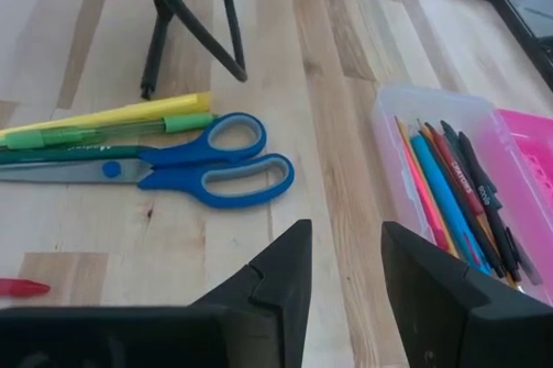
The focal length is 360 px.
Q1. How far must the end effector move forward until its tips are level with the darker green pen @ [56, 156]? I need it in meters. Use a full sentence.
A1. Counting only the direction the gripper points, the darker green pen @ [56, 156] is ahead of the jaw tips by 0.104 m.

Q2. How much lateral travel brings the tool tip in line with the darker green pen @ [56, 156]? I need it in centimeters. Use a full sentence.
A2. The lateral offset of the darker green pen @ [56, 156] from the gripper fingertips is 16.4 cm left.

